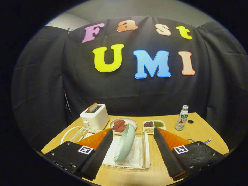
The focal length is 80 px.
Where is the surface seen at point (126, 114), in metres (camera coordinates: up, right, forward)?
(-0.240, 0.018, 0.800)

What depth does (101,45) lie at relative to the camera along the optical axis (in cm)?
72.9

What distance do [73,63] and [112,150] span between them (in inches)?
38.39

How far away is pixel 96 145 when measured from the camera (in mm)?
79

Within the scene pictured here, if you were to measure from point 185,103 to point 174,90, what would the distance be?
208 millimetres

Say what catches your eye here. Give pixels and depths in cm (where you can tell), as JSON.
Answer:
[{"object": "white toaster", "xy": [95, 117], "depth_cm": 45.3}, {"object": "pale green plate", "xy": [125, 142]}, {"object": "small bottle", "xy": [182, 118], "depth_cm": 38.2}, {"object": "white dish rack", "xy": [141, 157], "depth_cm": 26.9}, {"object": "wooden table", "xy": [200, 132], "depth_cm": 31.1}]

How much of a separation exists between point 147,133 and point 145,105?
364mm

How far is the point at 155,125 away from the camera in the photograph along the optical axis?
50.1cm

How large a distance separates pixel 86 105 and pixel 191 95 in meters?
1.153

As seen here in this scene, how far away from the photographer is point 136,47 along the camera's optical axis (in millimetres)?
694

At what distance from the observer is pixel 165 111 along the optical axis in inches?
29.75

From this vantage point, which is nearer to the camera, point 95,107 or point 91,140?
point 91,140

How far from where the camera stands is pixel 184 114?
1.214 feet

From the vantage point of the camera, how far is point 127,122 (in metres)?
0.591

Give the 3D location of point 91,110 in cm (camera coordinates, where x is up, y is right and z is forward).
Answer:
(-13.0, -21.6, 51.4)

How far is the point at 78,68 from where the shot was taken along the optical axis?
78.6cm

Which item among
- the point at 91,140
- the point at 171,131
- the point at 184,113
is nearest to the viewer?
the point at 91,140

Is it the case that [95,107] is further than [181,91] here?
No
